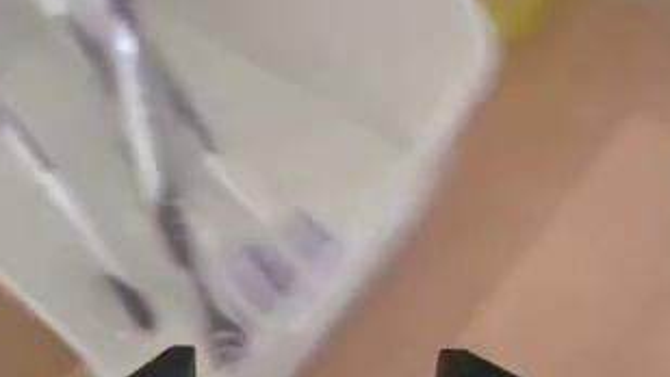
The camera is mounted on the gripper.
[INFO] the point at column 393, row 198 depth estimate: 0.18 m
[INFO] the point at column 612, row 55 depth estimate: 0.29 m
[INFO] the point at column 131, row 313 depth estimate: 0.22 m
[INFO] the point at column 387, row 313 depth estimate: 0.24 m
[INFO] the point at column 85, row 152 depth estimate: 0.25 m
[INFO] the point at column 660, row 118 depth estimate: 0.28 m
